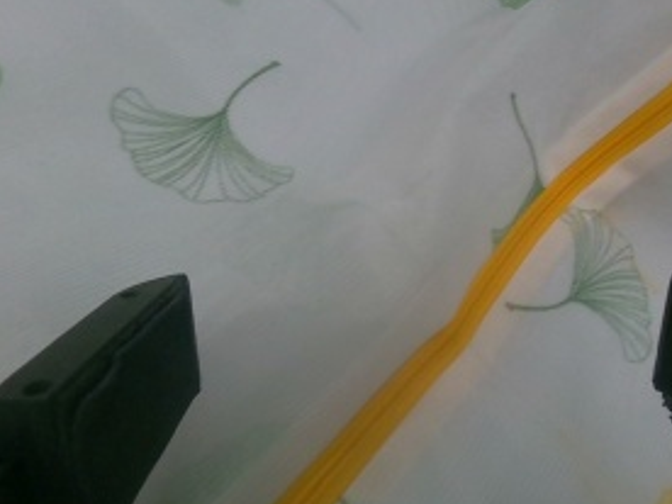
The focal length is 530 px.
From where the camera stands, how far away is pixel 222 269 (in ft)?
0.48

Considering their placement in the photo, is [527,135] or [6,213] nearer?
[6,213]

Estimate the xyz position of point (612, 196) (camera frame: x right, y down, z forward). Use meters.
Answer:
(0.105, -0.021, 0.193)

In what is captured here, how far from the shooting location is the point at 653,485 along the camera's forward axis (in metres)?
0.15

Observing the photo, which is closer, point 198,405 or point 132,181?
point 198,405

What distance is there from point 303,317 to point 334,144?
6.1cm

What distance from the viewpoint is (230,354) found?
136 mm

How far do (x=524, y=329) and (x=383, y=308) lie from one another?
47 mm

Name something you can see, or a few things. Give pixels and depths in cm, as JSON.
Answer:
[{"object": "zipper", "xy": [541, 215], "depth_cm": 18.2}]

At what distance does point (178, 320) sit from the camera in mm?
87

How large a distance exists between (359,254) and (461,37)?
11.5 centimetres

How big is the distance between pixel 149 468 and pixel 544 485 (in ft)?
0.36

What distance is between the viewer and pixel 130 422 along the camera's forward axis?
0.07 meters

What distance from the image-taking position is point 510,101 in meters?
0.20

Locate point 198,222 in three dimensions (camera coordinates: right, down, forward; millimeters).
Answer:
(-38, -8, 150)

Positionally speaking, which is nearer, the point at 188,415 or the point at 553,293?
the point at 188,415

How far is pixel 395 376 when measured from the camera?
144 millimetres

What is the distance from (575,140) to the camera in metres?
0.20
